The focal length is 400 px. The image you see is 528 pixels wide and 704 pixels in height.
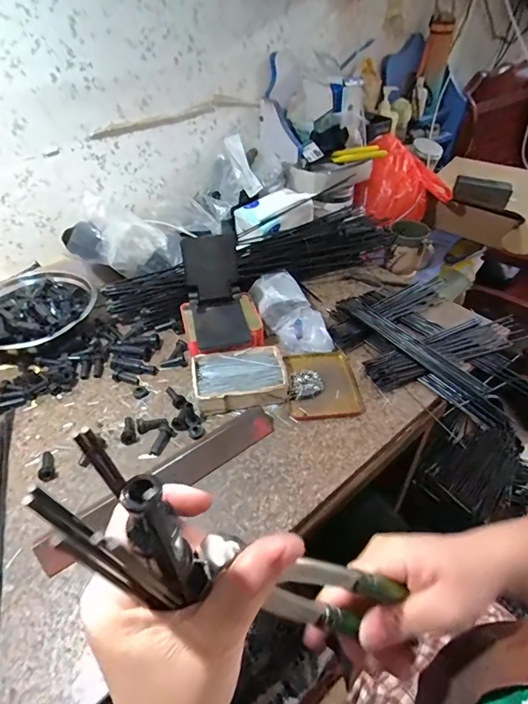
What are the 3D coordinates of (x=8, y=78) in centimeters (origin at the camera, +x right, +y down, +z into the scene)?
(-38.2, -41.0, 59.4)

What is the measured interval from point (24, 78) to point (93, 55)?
118 mm

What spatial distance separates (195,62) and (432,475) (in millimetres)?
1170

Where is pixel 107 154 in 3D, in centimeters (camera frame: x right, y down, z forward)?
(-29.2, -36.8, 73.9)

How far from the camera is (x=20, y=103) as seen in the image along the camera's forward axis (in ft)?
2.03

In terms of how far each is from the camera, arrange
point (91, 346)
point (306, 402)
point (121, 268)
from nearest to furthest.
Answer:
point (306, 402)
point (91, 346)
point (121, 268)

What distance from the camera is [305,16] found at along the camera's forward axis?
0.85m

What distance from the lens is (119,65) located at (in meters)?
0.68

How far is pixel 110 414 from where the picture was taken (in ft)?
1.85

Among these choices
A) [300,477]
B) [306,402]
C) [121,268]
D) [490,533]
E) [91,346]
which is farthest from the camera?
[121,268]

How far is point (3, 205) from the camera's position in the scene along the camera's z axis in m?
0.68

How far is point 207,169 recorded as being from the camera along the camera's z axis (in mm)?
883

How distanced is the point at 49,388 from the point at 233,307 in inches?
11.72

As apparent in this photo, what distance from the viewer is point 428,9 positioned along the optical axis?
1103 millimetres

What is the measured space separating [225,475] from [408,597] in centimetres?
27.9

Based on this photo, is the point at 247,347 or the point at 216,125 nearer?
the point at 247,347

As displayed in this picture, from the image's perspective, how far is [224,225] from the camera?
82.6 cm

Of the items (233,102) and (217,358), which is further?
(233,102)

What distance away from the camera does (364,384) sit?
60.0 centimetres

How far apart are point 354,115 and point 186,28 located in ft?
1.40

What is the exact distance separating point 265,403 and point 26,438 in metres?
0.32

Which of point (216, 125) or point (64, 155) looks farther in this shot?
point (216, 125)

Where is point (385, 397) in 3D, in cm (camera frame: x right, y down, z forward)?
(17.5, 6.6, 57.3)
